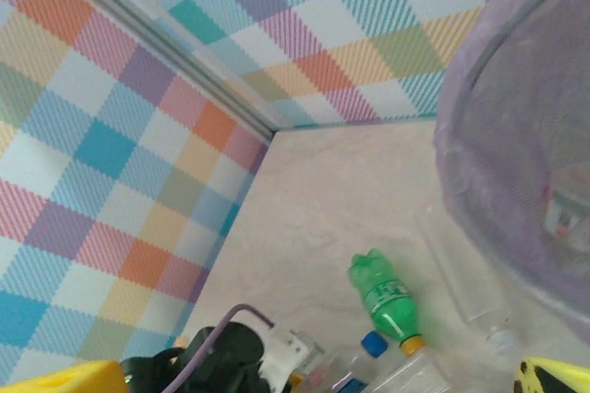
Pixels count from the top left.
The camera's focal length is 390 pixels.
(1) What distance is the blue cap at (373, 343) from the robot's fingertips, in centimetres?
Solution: 42.5
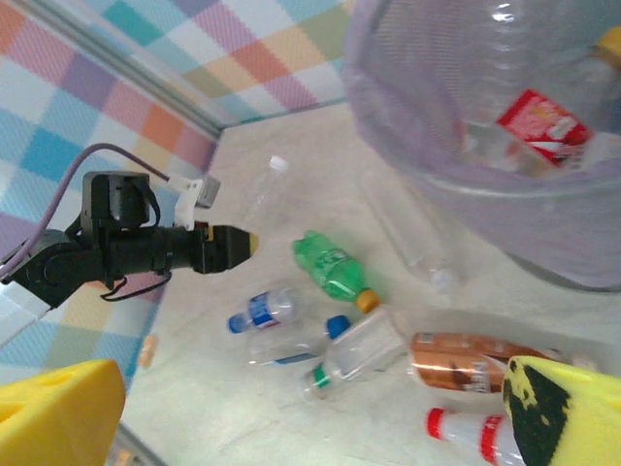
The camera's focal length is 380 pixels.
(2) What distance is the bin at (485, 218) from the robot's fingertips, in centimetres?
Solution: 15.8
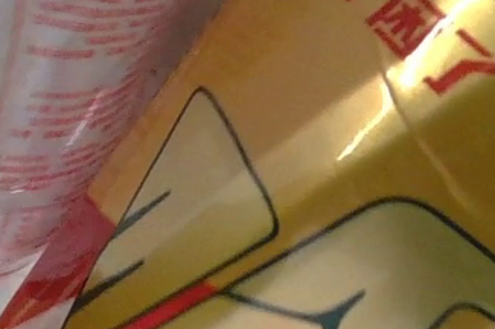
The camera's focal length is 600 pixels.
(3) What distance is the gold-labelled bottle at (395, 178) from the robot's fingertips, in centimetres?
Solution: 3.7
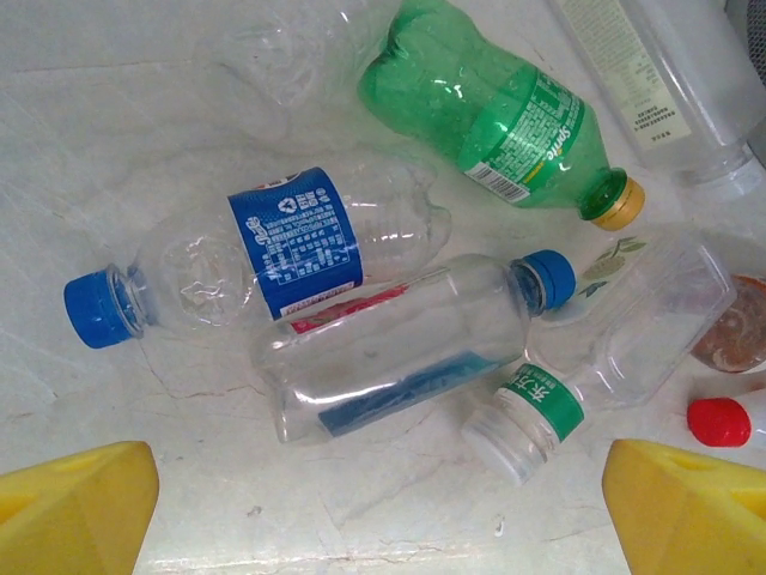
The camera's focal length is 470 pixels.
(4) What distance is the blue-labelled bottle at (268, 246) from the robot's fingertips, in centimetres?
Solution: 10.7
